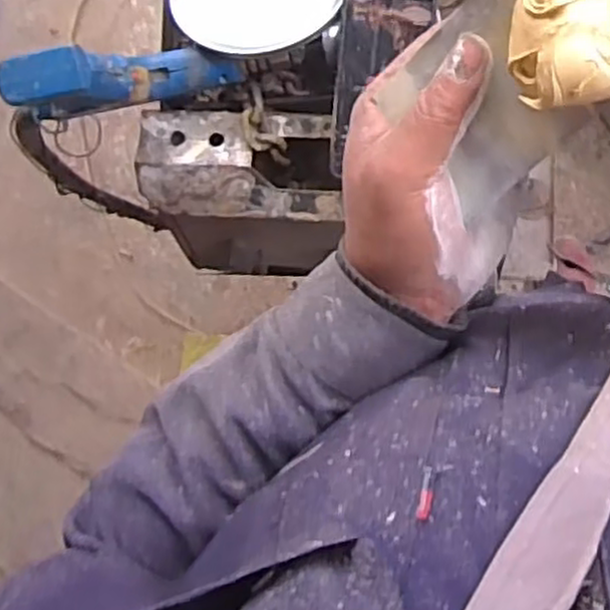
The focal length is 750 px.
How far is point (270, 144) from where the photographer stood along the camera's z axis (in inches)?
25.15

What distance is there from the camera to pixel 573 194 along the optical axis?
56.44 inches

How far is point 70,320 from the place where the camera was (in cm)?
172.1

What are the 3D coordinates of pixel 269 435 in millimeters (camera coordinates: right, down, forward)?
(-16, 62, 382)

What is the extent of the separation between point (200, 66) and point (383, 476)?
0.440 meters

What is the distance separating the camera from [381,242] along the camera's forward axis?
32.5 cm

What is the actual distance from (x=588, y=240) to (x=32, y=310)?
1189 mm

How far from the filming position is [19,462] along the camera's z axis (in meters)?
1.828

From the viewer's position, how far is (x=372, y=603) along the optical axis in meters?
0.238

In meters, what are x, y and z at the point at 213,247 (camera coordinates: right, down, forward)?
(-0.096, -0.064, 0.815)

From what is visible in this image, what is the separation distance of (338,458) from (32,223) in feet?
5.111

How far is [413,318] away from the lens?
35.7 cm

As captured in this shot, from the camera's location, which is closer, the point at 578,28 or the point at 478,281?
the point at 578,28

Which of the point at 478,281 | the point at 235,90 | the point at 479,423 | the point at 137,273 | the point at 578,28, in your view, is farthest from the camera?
the point at 137,273

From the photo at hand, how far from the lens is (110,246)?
1688mm

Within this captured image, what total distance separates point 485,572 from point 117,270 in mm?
1531

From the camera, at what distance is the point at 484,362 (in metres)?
0.363

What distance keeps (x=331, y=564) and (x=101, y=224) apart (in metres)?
1.514

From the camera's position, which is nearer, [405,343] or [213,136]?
[405,343]

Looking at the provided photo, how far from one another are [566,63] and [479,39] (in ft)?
0.167

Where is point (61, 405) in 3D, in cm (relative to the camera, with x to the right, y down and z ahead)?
(-52.1, 21.0, 176.0)

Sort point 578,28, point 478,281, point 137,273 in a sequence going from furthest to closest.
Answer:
point 137,273 > point 478,281 > point 578,28
